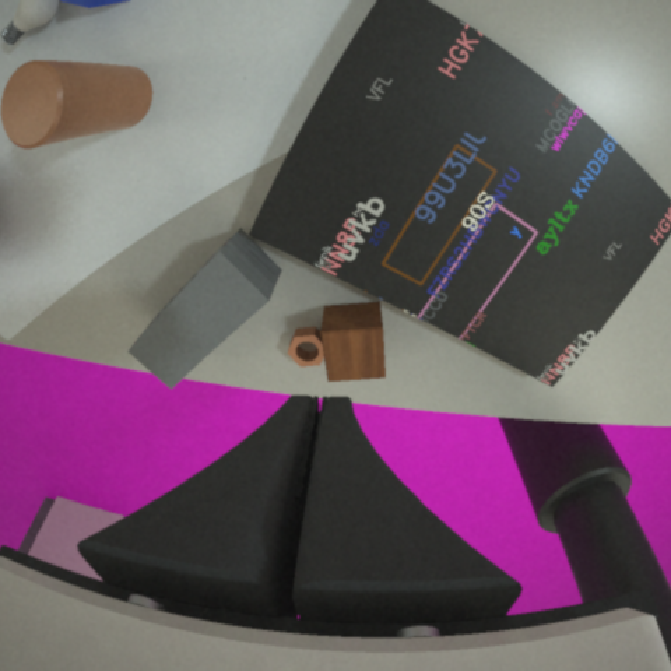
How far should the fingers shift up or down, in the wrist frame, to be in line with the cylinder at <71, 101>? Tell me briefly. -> Just 3 inches up.
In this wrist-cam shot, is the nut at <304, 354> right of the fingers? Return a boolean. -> False
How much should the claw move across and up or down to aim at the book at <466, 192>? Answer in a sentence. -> Slide 2 inches to the right and 1 inch up.
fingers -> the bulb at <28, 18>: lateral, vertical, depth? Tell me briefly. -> 6 inches to the left, 6 inches up and 4 inches forward.
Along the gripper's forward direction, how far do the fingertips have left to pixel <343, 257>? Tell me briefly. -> 4 inches more.
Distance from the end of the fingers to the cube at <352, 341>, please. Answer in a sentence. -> That's about 4 inches.
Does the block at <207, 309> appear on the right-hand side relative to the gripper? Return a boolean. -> False
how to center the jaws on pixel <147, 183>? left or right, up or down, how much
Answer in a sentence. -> The offset is 4 inches to the left and 2 inches up.
